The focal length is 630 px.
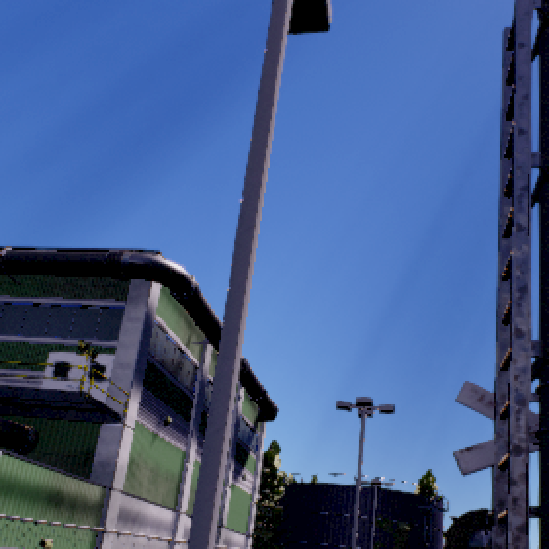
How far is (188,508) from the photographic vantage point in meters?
31.0

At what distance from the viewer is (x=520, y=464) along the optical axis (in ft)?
15.6

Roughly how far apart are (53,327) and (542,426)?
24115 millimetres

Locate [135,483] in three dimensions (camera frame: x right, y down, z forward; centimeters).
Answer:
(-576, 876, 2474)

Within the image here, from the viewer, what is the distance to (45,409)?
2408 cm

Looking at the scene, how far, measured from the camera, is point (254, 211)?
630 cm

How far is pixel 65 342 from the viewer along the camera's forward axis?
25.7 meters

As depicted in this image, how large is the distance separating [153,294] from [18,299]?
20.0 feet

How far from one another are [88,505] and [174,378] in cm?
893

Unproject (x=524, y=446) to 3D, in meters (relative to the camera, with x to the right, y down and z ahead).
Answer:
(1.99, 1.39, 4.82)

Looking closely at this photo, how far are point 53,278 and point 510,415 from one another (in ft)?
82.4

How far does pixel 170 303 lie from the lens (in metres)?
28.7

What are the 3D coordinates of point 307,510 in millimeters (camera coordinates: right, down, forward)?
(3475, 24914, 62018)

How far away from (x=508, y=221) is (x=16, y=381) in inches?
925

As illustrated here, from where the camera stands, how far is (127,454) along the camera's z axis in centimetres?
2358

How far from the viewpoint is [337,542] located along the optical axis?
58.9m

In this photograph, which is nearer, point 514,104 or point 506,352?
point 506,352

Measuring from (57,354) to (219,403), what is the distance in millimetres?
21837

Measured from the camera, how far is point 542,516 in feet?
16.0
